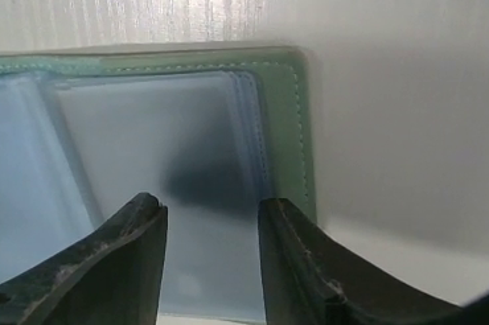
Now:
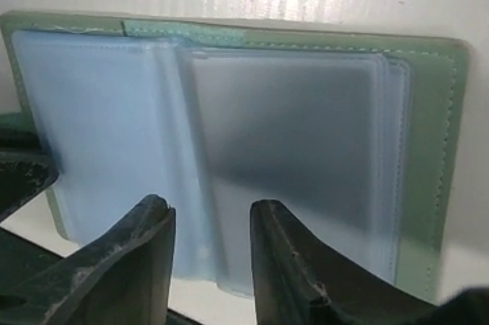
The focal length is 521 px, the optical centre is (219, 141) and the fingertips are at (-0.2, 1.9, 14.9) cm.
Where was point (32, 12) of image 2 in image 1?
out of view
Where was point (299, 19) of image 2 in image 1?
[167, 35]
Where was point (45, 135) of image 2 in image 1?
out of view
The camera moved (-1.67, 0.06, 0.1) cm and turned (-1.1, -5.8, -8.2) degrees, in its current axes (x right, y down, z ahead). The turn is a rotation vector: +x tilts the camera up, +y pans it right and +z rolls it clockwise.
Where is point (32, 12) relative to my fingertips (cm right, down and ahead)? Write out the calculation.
In image 1: out of view, so can't triangulate
Depth by eye ≈ 18.3 cm
Right of the camera = (x − centre x) × depth / focal length = (32 − 219) × 18.3 / 521 = -6.6 cm
Down from the camera = (y − centre y) × depth / focal length = (12 − 141) × 18.3 / 521 = -4.5 cm
Offset = (right, down, depth) − fingertips = (-6.6, -4.5, 18.3) − (-0.2, 1.9, 14.9) = (-6.4, -6.4, 3.4) cm
Would closing now pinch that exact spot? no
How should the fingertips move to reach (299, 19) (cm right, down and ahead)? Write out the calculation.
In image 1: (167, 35)
Lens distortion: small
Corrected for the turn = (167, 35) rotated by (1.1, 5.8, 8.2) degrees = (236, 22)
Shift in x = 236 − 299 = -63 px
Pixels from centre = 236 − 219 = 17 px
Depth = (focal length × move right − pixels from centre × move ahead) / shift = (521 × (-1.67) − 17 × 0.1) / (-63) = (-870.07 − 1.7) / (-63) = -871.77 / (-63) = 13.8 cm
Right of the camera = (x − centre x) × depth / focal length = (299 − 219) × 13.8 / 521 = 2.1 cm
Down from the camera = (y − centre y) × depth / focal length = (19 − 141) × 13.8 / 521 = -3.2 cm
Offset = (right, down, depth) − fingertips = (2.1, -3.2, 13.8) − (-0.2, 1.9, 14.9) = (2.3, -5.1, -1.1) cm
Would closing now pinch that exact spot? no
